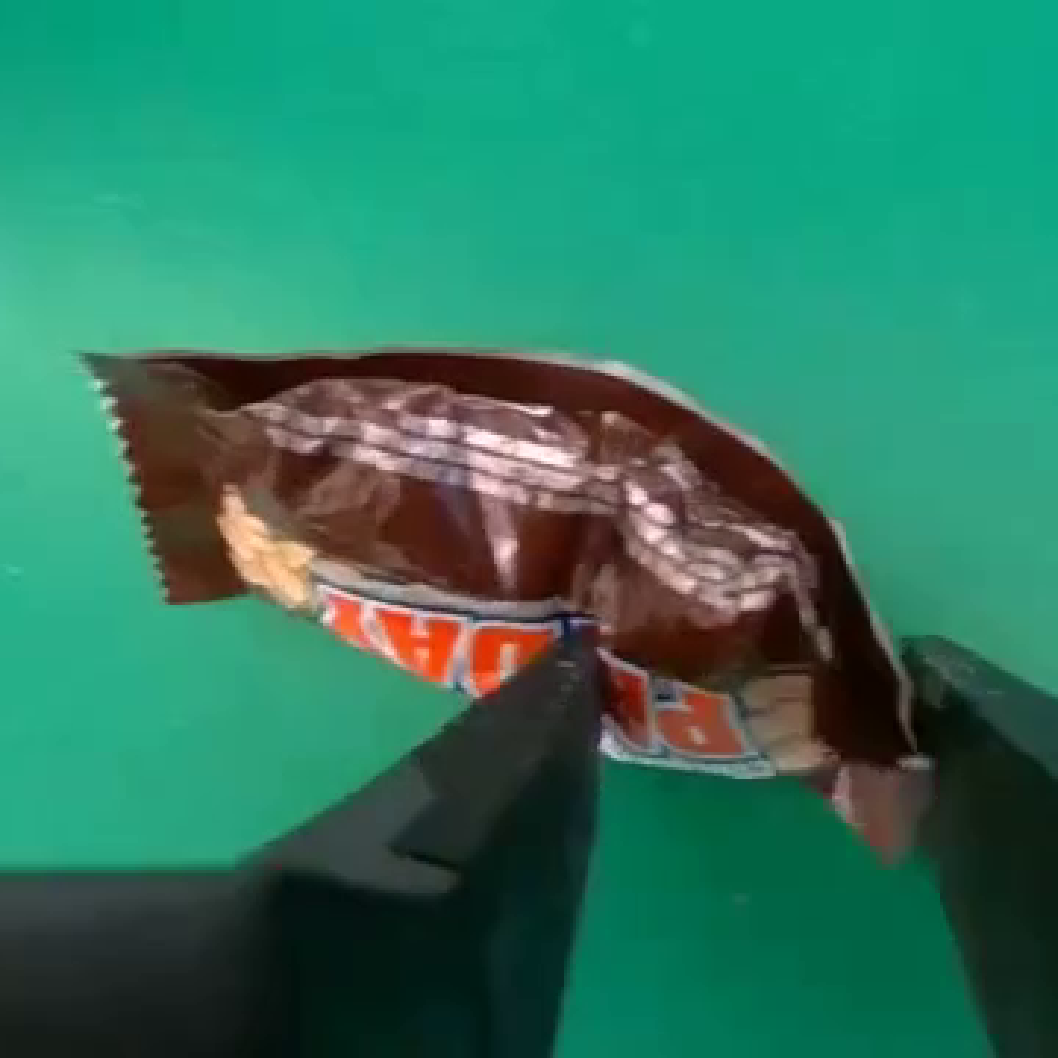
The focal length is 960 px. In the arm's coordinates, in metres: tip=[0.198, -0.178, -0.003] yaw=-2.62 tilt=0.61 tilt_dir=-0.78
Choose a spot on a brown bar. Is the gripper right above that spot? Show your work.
Brown bar: pixel (512, 545)
Going straight down, the gripper lands at: (746, 683)
Offset right in the picture ≈ -0.022 m
Offset up in the picture ≈ 0.014 m
Picture right, in the arm's axes = (cos(yaw), sin(yaw)) = (cos(-2.62), sin(-2.62)) = (-0.867, -0.498)
Picture up, in the arm's axes = (-sin(yaw), cos(yaw)) = (0.498, -0.867)
Move = offset right × picture right + offset up × picture up = -0.022 × (-0.867, -0.498) + 0.014 × (0.498, -0.867) = (0.026, -0.001) m
Goal = tip + move = (0.198, -0.178) + (0.026, -0.001) = (0.224, -0.179) m
Length of the move = √(0.026² + (-0.001)²) = 0.026 m
Lined up (within 0.02 m)? 0.026 ≥ 0.02, so no
